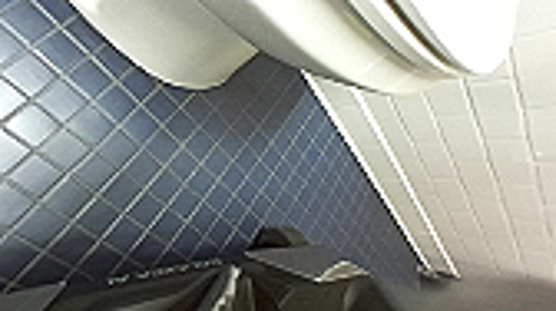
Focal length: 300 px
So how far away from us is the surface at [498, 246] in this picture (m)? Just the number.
0.954

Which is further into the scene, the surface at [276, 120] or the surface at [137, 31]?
surface at [276, 120]

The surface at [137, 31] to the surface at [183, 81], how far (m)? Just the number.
0.116

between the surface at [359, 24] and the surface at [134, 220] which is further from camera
surface at [134, 220]

